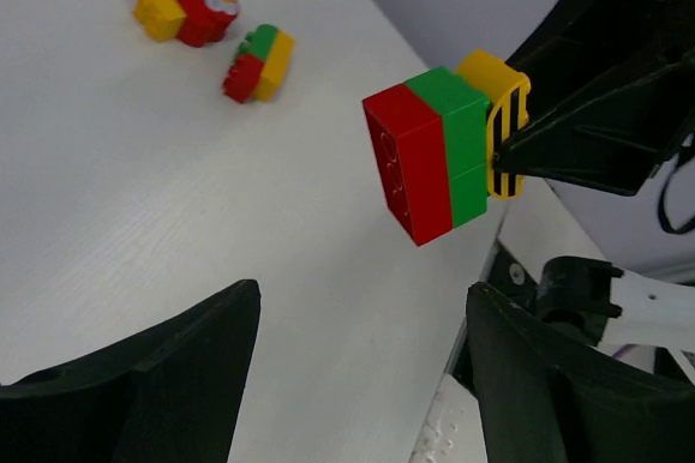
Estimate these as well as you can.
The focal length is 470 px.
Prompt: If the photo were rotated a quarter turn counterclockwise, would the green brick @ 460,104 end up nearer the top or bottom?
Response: top

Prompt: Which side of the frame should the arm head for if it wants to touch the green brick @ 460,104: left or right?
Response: right

